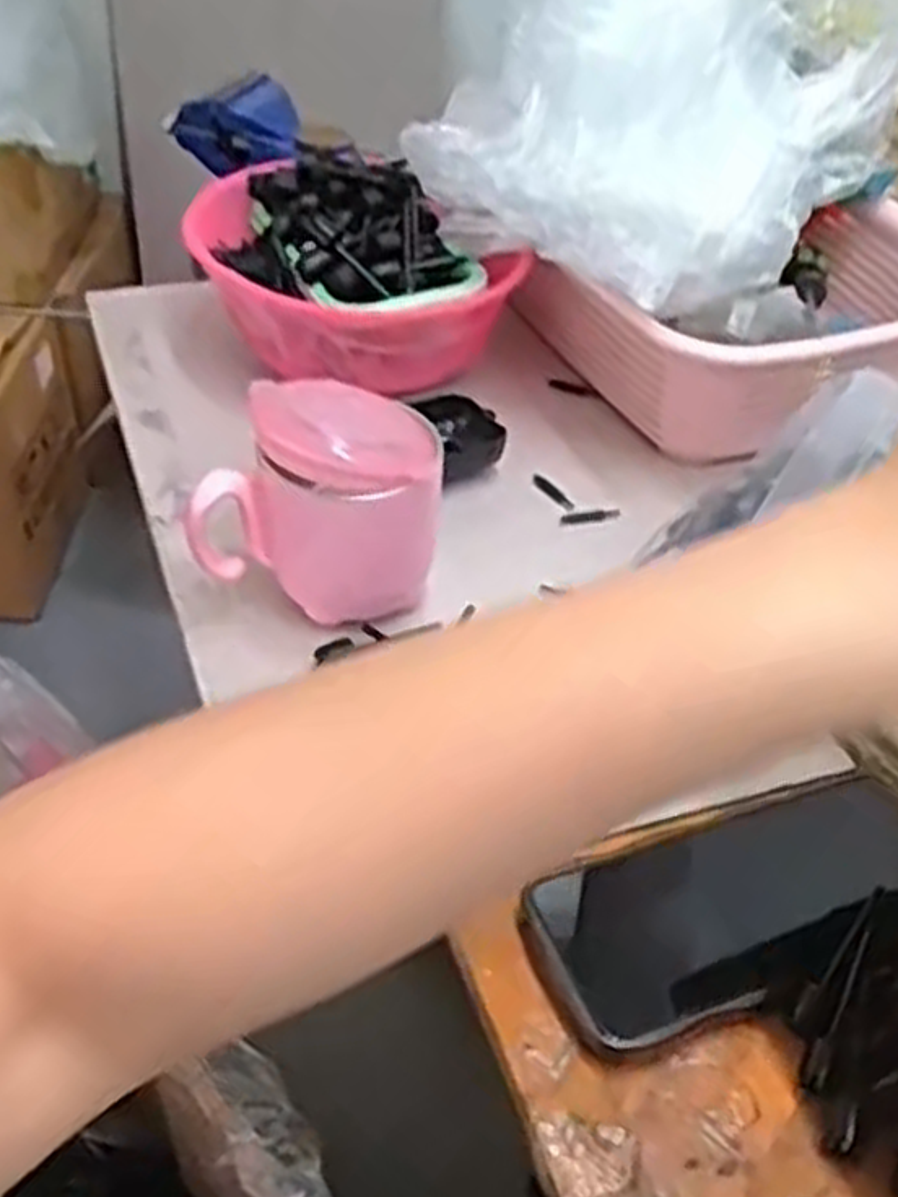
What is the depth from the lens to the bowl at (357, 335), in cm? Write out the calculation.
Edge pixels: (180, 220), (499, 320)
Actual size parallel to the image plane: about 19.0 cm
Size in the image = sqrt((499 - 180)^2 + (320 - 220)^2) = 334 px
Focal length: about 1200 px
Distance = focal length * actual size / size in the image = 1200 * 19.0 / 334 = 68.3 cm
